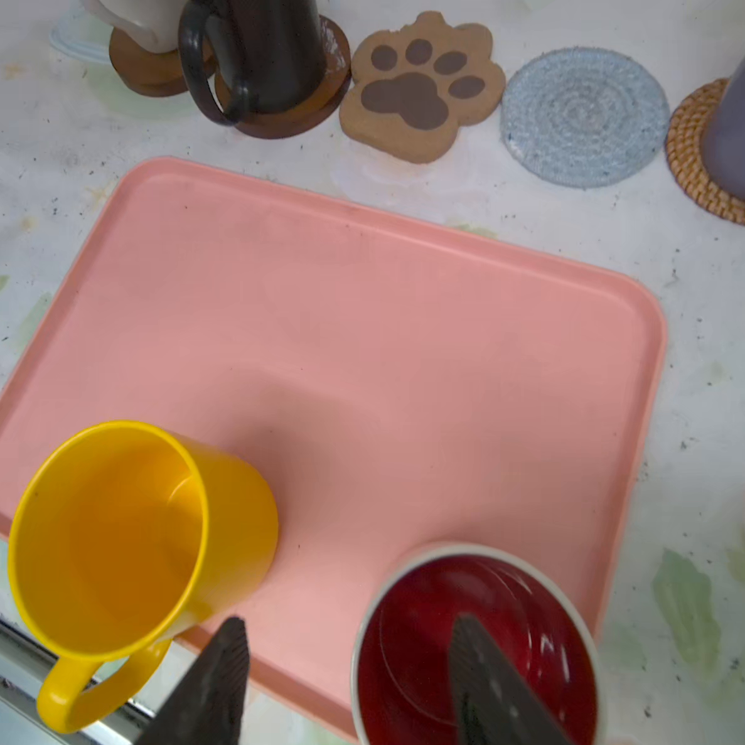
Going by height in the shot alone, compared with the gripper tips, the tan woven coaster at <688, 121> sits higher.
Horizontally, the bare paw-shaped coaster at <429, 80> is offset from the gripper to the right.
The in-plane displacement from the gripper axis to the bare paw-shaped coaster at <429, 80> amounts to 0.06 m right and 0.14 m up.
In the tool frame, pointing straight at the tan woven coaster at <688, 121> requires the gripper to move up.
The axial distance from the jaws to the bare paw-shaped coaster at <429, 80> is 0.31 m.
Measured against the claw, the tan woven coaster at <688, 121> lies right.
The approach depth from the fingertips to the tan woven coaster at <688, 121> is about 0.26 m.
